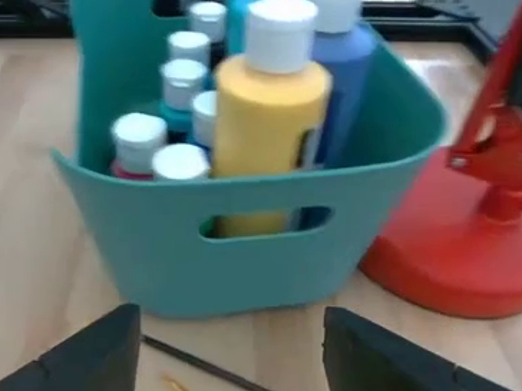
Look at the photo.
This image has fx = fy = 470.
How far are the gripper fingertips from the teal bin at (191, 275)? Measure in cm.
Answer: around 12.5cm
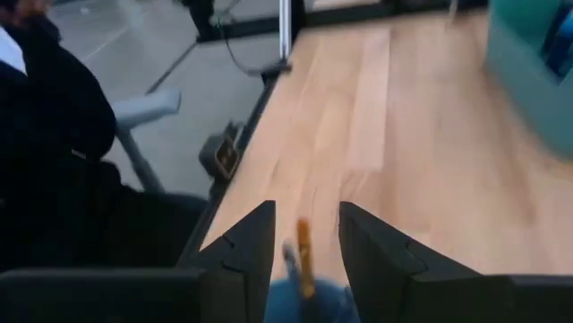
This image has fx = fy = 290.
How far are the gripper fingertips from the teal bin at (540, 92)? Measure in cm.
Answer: around 32.2cm
